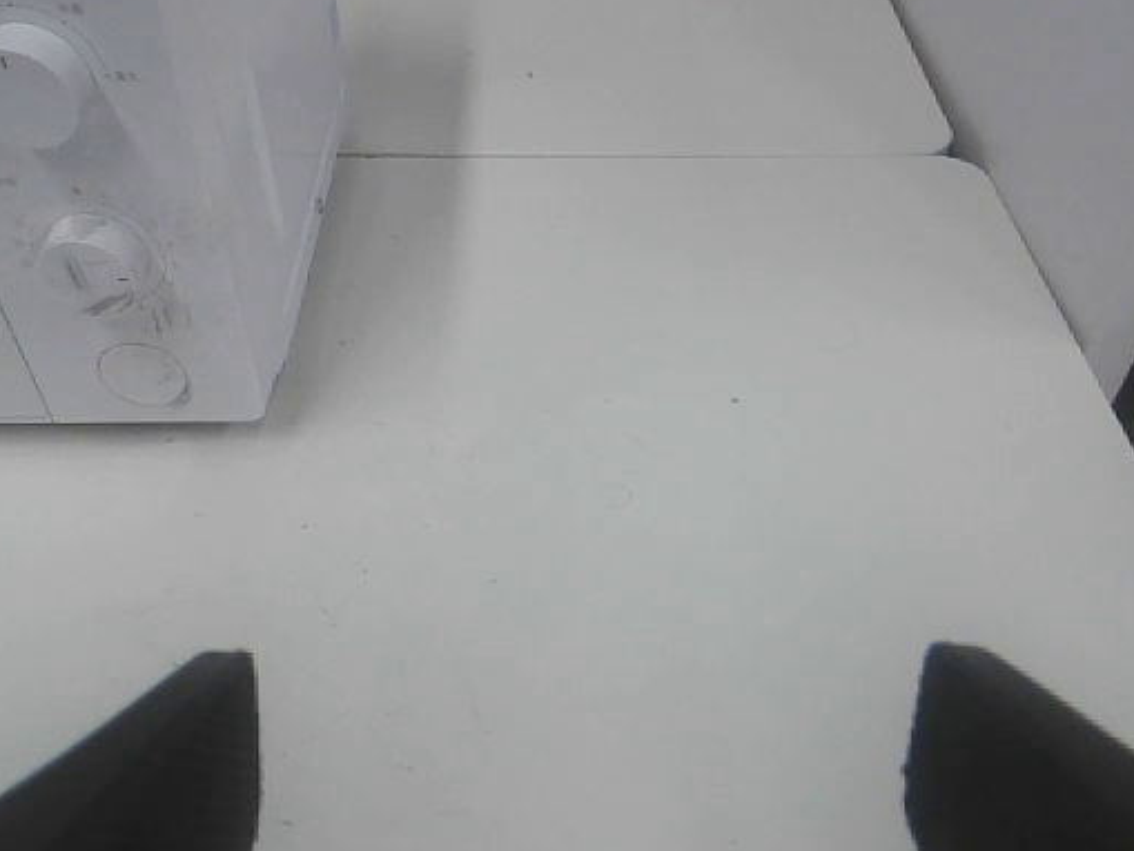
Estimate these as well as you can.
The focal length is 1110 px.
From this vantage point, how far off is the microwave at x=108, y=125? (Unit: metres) 0.391 m
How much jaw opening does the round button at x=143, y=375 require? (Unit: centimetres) 3.5 cm
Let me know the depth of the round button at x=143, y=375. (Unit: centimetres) 47.5 cm
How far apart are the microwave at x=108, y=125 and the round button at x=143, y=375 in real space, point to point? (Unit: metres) 0.119 m
